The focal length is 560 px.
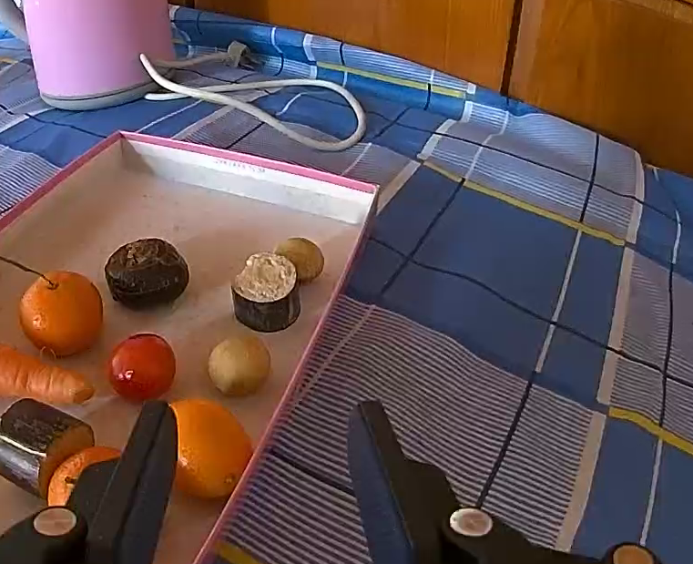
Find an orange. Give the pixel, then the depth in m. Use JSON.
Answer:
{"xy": [214, 455], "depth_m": 0.186}

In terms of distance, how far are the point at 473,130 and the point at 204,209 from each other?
0.803 feet

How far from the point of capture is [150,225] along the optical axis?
1.074 feet

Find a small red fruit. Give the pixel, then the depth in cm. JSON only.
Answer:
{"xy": [141, 367], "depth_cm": 21.8}

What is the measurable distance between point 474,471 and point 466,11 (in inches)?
16.64

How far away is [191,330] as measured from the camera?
10.52 inches

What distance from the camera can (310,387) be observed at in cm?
25.3

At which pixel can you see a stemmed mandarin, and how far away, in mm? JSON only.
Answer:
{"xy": [61, 312], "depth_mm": 227}

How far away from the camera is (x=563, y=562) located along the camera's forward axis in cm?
7.6

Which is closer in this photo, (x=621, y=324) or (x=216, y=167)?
(x=621, y=324)

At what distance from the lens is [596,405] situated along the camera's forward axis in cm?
26.7

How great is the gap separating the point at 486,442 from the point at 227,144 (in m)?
0.302

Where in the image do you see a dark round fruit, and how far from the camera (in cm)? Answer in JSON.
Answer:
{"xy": [146, 272], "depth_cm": 26.2}

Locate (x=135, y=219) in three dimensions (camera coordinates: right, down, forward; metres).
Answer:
(-0.131, -0.039, 0.331)

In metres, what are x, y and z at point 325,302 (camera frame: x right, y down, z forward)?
(-0.011, 0.010, 0.292)

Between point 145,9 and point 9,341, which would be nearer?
point 9,341

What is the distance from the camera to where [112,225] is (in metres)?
0.323

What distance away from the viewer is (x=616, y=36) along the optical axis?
432mm

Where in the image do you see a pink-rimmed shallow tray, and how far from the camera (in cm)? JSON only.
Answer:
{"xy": [246, 172], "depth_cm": 35.0}

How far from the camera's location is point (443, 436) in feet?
0.799

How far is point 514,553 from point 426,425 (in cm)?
17.5

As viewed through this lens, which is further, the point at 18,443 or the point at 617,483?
the point at 617,483
